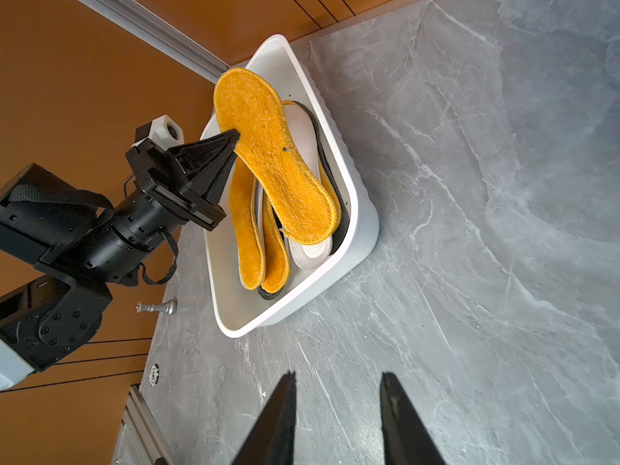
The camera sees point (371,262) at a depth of 32.2cm.
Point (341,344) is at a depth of 33.2cm.
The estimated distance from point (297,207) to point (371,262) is 10.0cm.
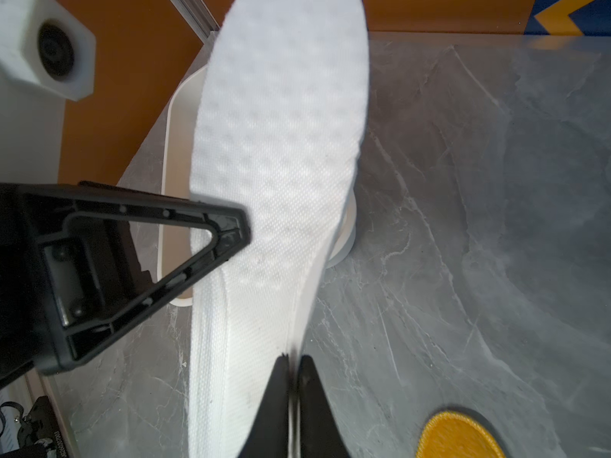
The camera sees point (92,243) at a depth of 10.1cm.
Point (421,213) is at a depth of 28.3cm.
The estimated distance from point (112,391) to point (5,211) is 41.6cm.
